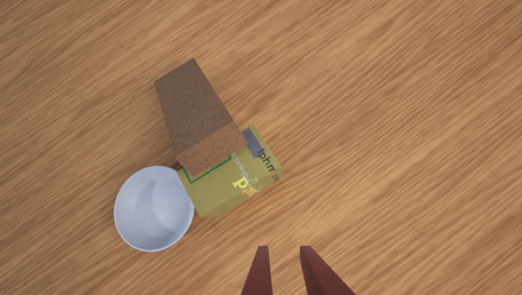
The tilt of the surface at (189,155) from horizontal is 59°.
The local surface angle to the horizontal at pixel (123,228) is 67°.
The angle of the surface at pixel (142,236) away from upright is 33°.
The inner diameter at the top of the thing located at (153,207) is 3 in.
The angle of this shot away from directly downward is 15°.
